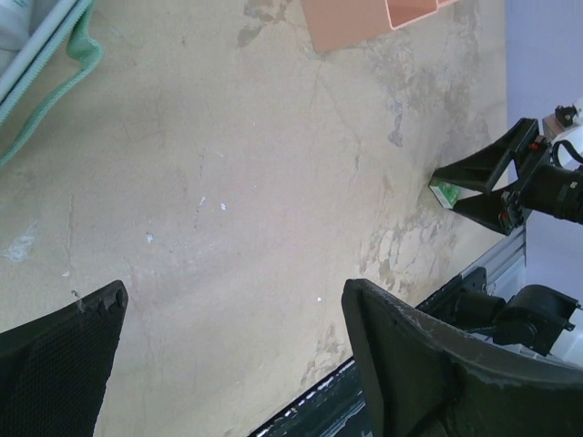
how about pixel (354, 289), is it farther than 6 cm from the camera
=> Yes.
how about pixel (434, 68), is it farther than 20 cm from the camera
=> Yes.
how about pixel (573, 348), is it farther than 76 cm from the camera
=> No.
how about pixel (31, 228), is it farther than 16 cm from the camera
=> Yes.
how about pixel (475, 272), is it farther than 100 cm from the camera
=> No.
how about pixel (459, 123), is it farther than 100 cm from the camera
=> No.
